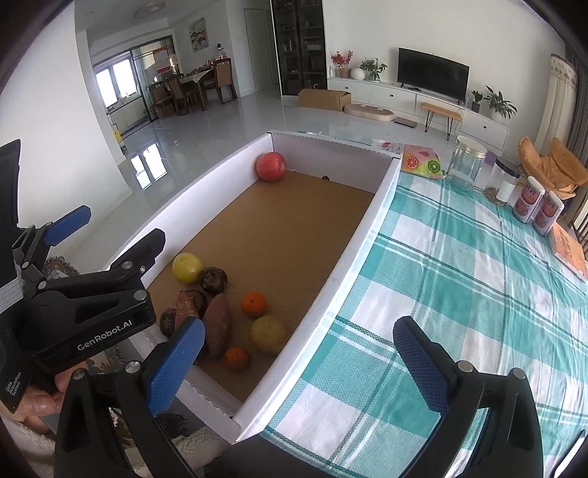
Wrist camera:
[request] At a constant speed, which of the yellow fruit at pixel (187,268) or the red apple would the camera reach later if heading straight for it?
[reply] the red apple
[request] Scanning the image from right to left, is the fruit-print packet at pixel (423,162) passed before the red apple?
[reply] yes
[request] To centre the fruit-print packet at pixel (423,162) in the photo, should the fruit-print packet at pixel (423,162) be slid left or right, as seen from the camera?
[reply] left
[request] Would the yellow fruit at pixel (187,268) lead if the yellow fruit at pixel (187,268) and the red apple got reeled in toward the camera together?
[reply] yes
